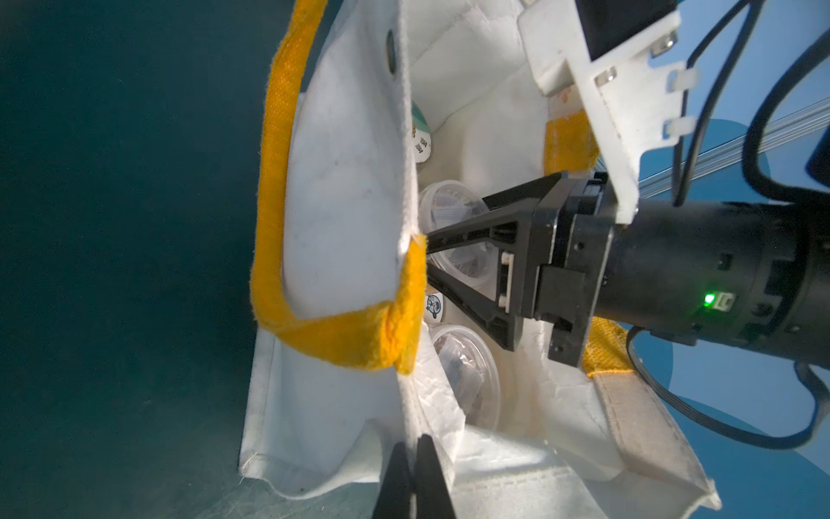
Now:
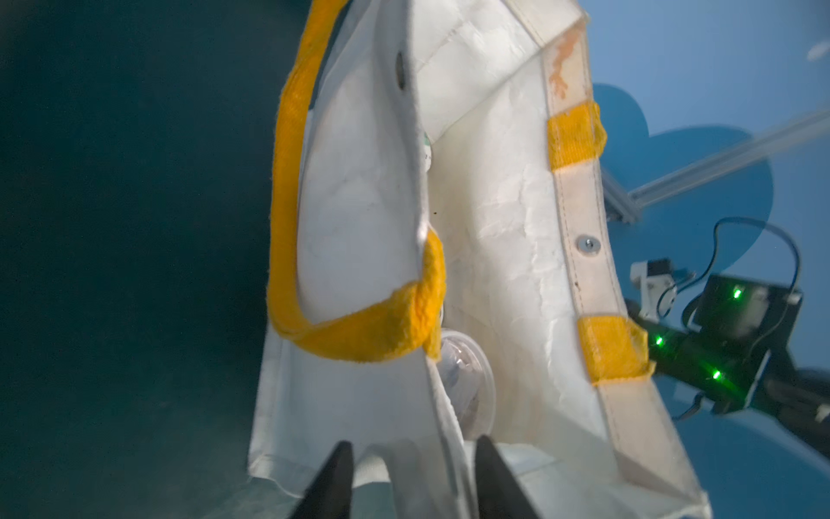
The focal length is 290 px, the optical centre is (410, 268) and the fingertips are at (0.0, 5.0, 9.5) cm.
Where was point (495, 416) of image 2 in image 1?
[499, 413]
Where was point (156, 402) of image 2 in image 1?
[140, 400]
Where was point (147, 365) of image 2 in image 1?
[130, 362]
